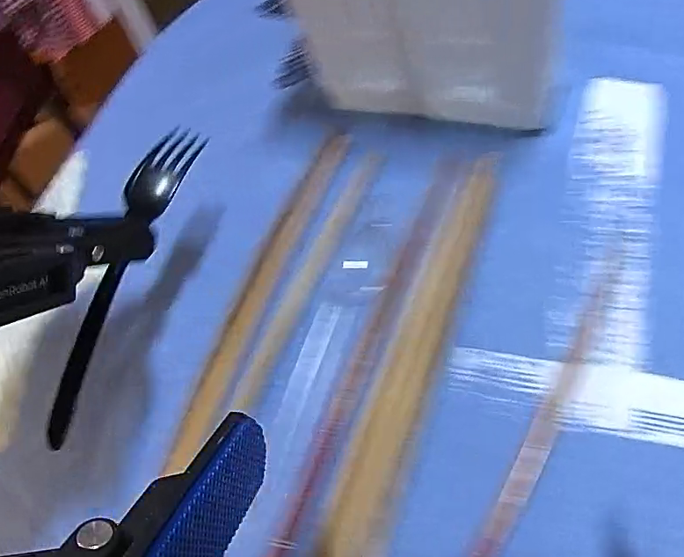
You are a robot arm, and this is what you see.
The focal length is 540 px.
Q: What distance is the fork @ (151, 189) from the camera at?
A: approximately 23.5cm
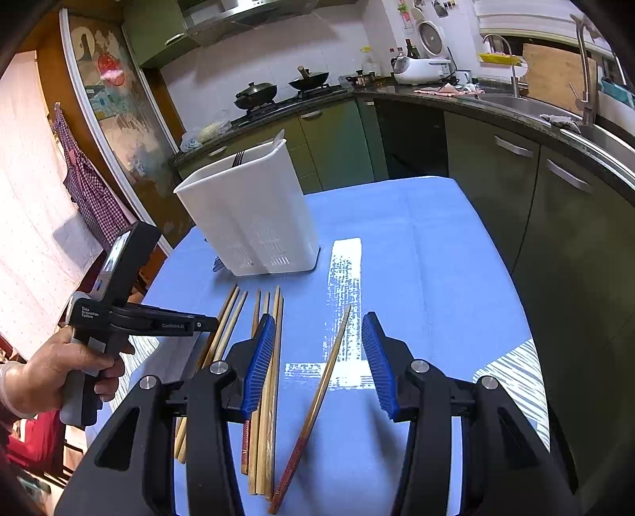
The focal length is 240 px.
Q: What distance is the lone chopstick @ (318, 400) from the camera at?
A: approximately 19.3cm
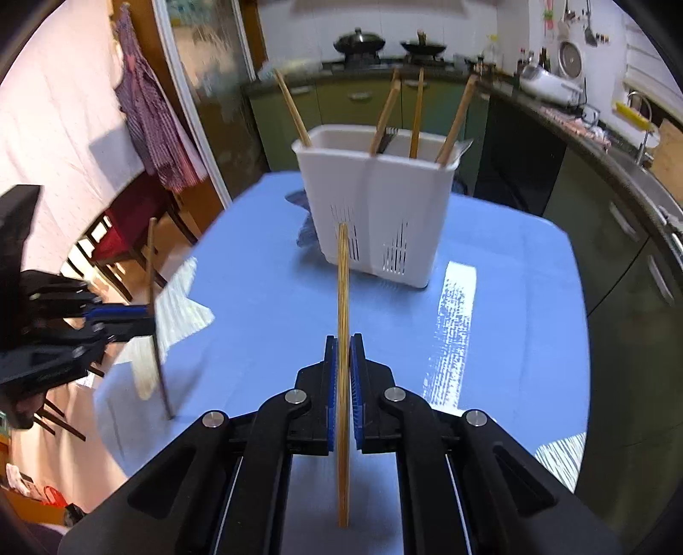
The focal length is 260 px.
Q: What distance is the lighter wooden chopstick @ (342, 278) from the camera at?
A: approximately 15.0cm
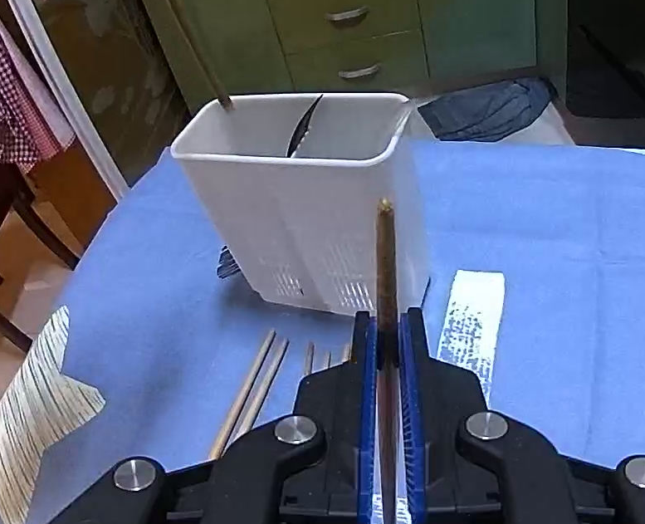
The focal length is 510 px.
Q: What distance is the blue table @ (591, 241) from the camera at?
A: approximately 37.1cm
